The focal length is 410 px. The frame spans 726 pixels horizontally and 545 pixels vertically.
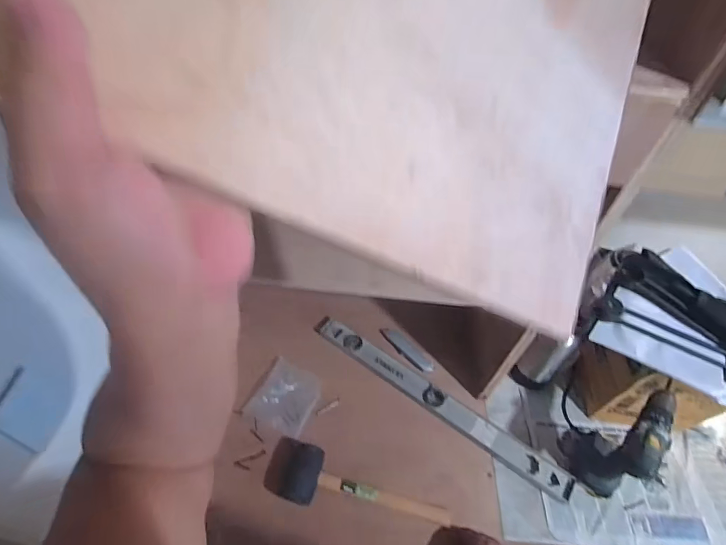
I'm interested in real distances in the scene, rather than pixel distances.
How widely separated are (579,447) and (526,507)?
0.17m

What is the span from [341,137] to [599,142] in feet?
0.80

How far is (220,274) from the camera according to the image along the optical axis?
0.639 ft

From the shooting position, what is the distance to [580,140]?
1.070 ft

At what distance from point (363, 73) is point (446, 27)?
2.79 inches

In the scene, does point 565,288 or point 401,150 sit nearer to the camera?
point 401,150

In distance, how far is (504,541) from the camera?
2.479 ft

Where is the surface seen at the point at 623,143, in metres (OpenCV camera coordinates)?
(0.276, -0.137, 0.438)

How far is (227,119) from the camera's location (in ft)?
0.60

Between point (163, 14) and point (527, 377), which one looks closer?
point (163, 14)

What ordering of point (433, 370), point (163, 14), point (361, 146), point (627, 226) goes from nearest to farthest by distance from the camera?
point (163, 14) < point (361, 146) < point (433, 370) < point (627, 226)

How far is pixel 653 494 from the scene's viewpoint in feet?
2.73

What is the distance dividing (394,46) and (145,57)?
0.420ft

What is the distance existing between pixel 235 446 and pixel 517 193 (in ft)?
2.53

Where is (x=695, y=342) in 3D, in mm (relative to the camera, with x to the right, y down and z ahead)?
(622, 130, 775)

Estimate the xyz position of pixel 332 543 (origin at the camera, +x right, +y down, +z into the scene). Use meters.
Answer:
(-0.055, 0.492, 0.752)

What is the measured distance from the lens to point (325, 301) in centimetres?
104.8

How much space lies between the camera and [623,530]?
0.79 metres

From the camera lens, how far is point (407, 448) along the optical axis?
875mm

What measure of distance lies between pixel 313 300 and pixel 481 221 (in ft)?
2.61

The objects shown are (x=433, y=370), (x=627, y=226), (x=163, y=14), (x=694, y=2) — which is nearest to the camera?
(x=163, y=14)

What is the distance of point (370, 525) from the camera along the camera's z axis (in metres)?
0.77

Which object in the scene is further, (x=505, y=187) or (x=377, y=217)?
(x=505, y=187)
